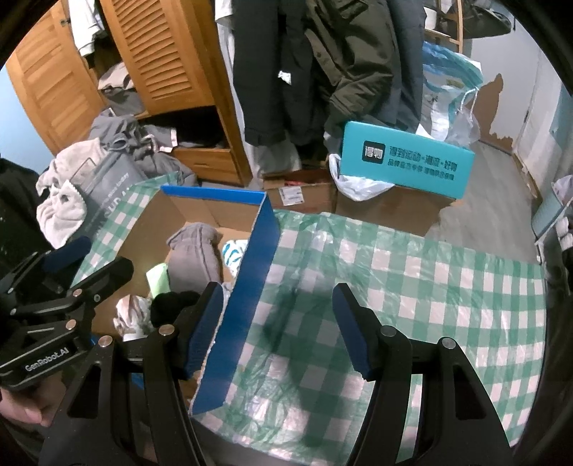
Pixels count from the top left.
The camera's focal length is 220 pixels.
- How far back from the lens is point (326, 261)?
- 13.4 in.
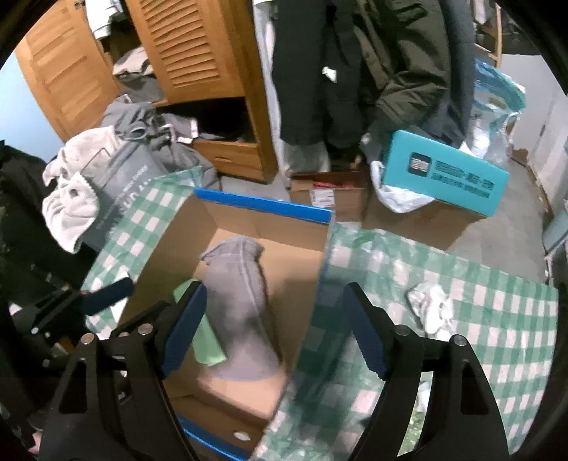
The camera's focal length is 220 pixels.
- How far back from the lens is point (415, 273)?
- 11.5 in.
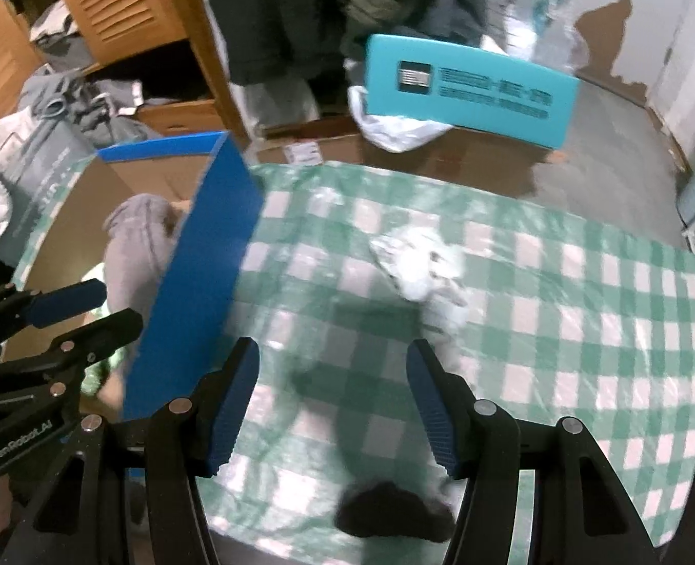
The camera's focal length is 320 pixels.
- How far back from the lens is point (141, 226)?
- 11.5 in.
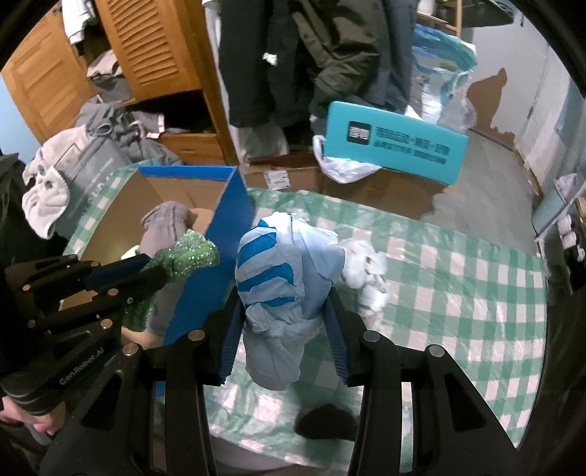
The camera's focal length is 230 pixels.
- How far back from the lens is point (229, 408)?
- 8.8 in.
